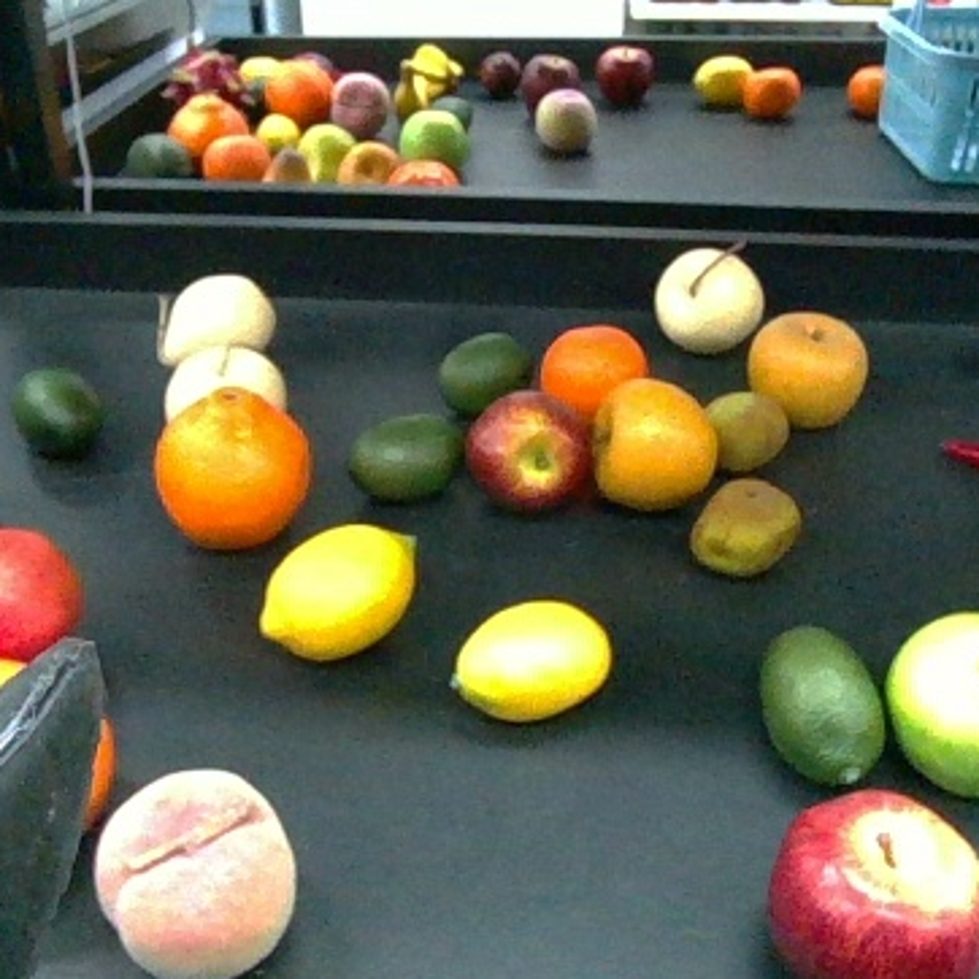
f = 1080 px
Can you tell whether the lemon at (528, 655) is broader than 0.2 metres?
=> No
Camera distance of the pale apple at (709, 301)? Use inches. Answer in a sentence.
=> The distance between the lens and the pale apple at (709, 301) is 37.5 inches.
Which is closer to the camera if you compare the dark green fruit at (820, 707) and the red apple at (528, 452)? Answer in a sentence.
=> Of the dark green fruit at (820, 707) and the red apple at (528, 452), the one in front from the camera's view is the dark green fruit.
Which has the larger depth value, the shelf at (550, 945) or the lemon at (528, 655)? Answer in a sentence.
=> Between the shelf at (550, 945) and the lemon at (528, 655), the greater distance from the camera belongs to the lemon.
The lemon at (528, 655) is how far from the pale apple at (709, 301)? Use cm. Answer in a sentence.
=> The direct distance between the pale apple at (709, 301) and the lemon at (528, 655) works out to 47.1 centimetres.
